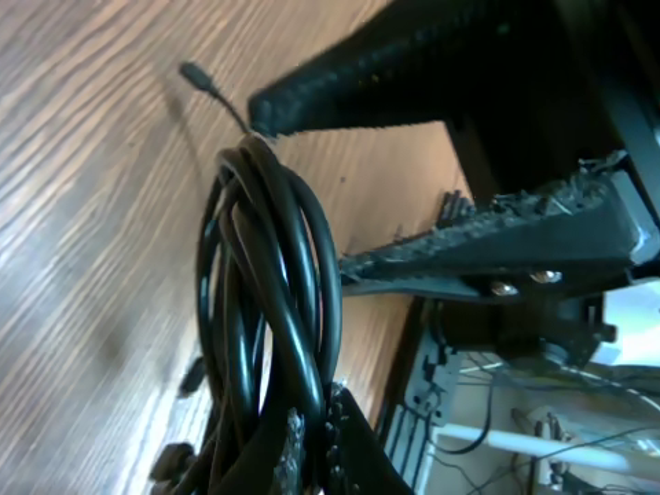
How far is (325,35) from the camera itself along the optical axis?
427 mm

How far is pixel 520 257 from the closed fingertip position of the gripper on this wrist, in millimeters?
55

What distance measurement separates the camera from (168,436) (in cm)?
28.6

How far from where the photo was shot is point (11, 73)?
253mm

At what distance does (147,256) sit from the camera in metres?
0.292

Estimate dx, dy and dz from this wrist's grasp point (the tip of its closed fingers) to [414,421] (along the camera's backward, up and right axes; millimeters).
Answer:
(-319, -127, 81)

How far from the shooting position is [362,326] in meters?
0.411

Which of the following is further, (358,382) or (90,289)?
(358,382)

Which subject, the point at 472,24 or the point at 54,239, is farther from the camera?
the point at 54,239

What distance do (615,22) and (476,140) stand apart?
53 mm

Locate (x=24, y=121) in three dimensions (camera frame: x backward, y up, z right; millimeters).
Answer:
(-254, 73, -178)

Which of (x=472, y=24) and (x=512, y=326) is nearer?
(x=472, y=24)

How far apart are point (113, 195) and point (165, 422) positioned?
150mm

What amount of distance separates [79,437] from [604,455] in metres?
1.554

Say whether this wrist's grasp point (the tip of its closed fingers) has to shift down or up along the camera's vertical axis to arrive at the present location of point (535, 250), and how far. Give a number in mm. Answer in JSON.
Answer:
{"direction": "up", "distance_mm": 33}

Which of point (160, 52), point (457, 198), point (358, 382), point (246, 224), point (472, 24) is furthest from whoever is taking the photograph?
point (457, 198)

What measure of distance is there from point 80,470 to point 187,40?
0.296 meters

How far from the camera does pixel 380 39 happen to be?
11.7cm

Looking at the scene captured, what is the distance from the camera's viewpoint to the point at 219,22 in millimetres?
350

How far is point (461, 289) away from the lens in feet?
0.458

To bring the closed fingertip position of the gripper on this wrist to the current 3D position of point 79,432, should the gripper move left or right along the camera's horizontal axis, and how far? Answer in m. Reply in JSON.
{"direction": "left", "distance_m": 0.142}

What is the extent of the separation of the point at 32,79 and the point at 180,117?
0.301 ft

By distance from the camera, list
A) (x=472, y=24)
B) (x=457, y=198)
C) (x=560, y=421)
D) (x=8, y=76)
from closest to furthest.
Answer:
1. (x=472, y=24)
2. (x=8, y=76)
3. (x=457, y=198)
4. (x=560, y=421)

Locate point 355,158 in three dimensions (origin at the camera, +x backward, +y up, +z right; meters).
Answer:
(-0.433, 0.086, 0.024)

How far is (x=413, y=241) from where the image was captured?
0.108m

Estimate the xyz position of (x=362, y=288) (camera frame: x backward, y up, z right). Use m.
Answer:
(-0.121, -0.011, 0.009)

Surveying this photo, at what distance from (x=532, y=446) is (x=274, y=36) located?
1.508 meters
